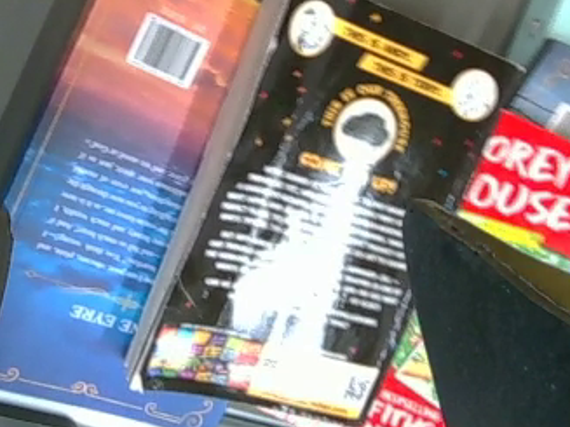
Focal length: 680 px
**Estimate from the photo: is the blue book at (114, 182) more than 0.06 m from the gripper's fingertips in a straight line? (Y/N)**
Y

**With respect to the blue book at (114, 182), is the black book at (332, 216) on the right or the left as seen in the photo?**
right

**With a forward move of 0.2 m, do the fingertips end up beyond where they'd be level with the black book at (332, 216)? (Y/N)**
Y

